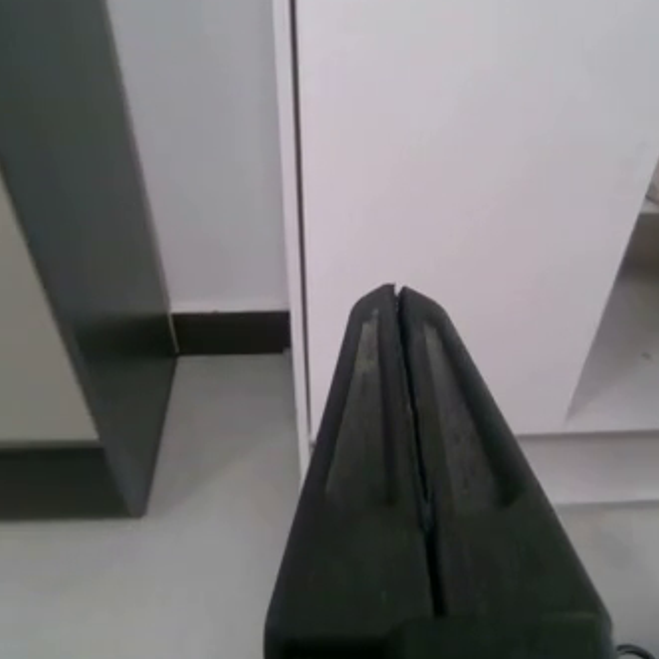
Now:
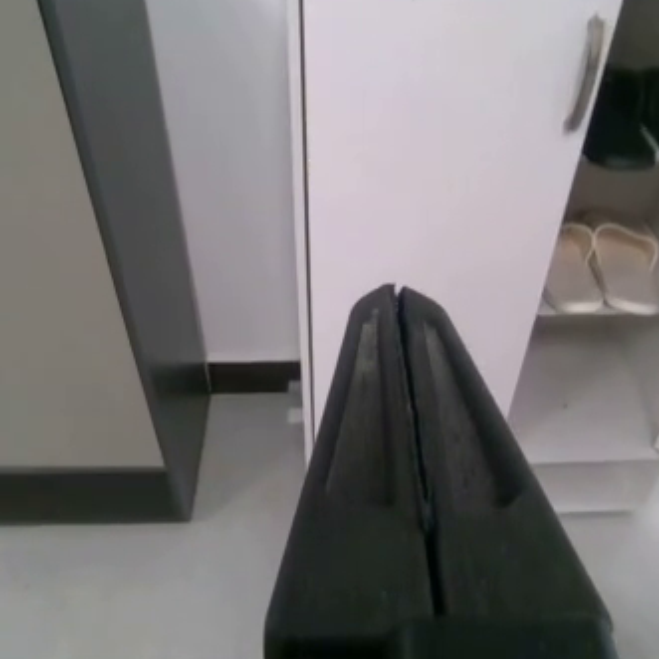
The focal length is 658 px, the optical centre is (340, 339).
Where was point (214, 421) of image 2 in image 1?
[181, 388]
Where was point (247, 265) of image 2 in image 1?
[220, 175]
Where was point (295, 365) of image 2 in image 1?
[286, 325]
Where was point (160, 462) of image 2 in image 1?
[93, 435]
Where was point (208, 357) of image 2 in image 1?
[172, 307]
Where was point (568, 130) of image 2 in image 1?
out of view
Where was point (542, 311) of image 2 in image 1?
[644, 211]
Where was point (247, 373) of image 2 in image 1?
[225, 328]
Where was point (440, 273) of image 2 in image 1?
[505, 115]
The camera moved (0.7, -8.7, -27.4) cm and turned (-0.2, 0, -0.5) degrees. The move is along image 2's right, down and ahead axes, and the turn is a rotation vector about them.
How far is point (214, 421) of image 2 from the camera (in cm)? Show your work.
Match in image 1: (181, 388)
Lens distortion: small
Without the rotation = (181, 388) rotated by (0.2, 0, 0.5) degrees = (181, 384)
Shift in y = 384 - 421 = -37 px
Pixels from centre = 384 - 339 = 45 px
Depth = (focal length * move down - pixels from centre * move ahead) / shift = (658 * (-8.7) - 45 * (-27.4)) / (-37) = (-5724.6 - (-1233)) / (-37) = -4491.6 / (-37) = 121.4 cm
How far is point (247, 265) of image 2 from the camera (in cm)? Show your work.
Match in image 1: (220, 175)
Lens distortion: small
Without the rotation = (220, 175) rotated by (0.2, 0, 0.5) degrees = (221, 172)
Shift in y = 172 - 265 = -93 px
Pixels from centre = 172 - 339 = -167 px
Depth = (focal length * move down - pixels from centre * move ahead) / shift = (658 * (-8.7) - (-167) * (-27.4)) / (-93) = (-5724.6 - 4575.8) / (-93) = -10300.4 / (-93) = 110.8 cm
